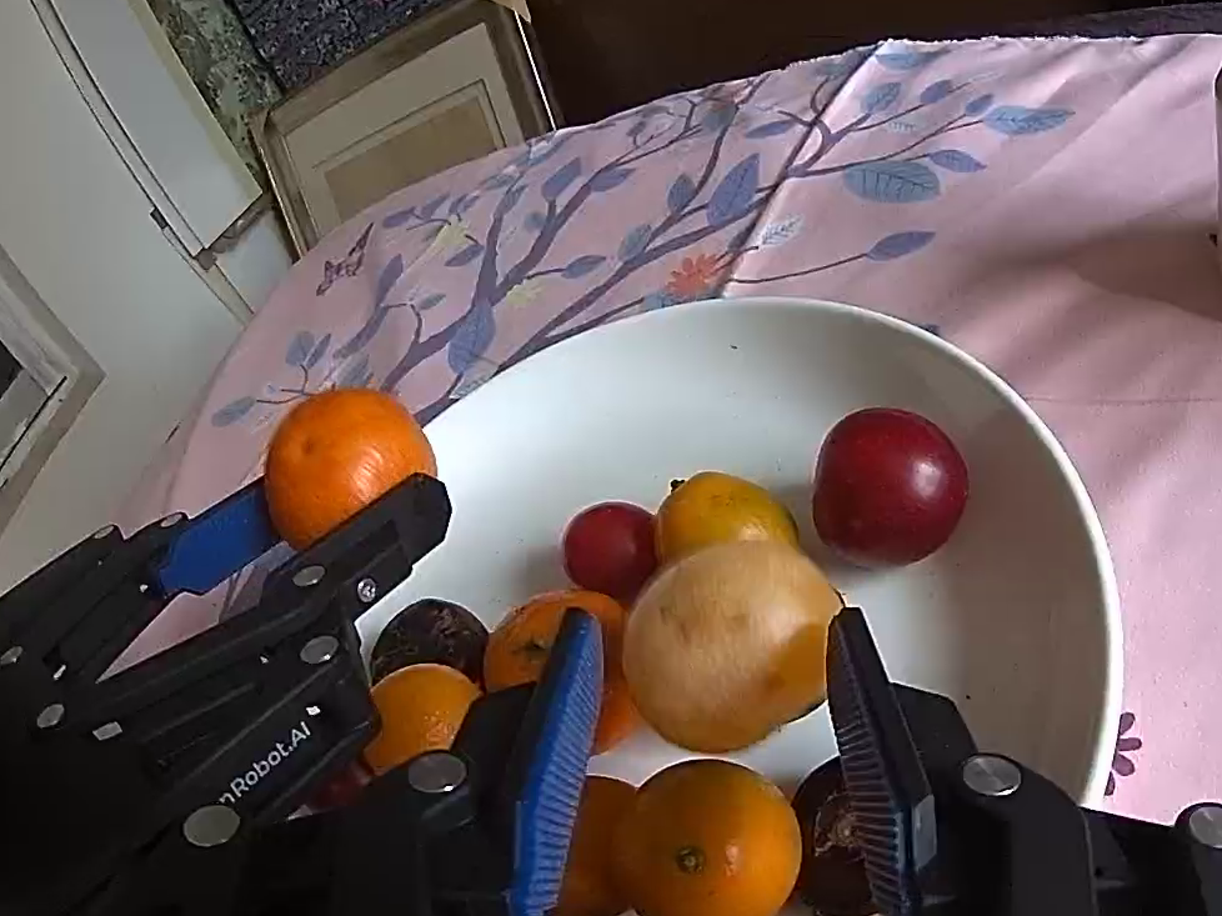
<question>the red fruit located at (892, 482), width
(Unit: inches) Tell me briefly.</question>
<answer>1.5 inches or so.</answer>
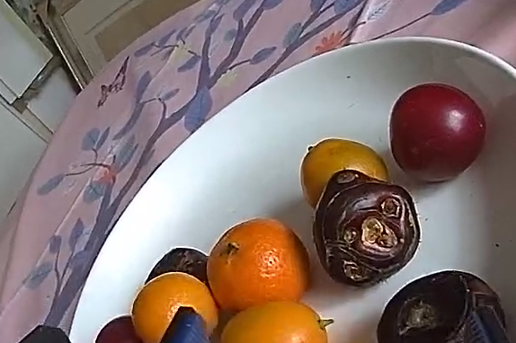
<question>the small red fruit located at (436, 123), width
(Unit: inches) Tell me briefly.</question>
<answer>1.5 inches or so.</answer>
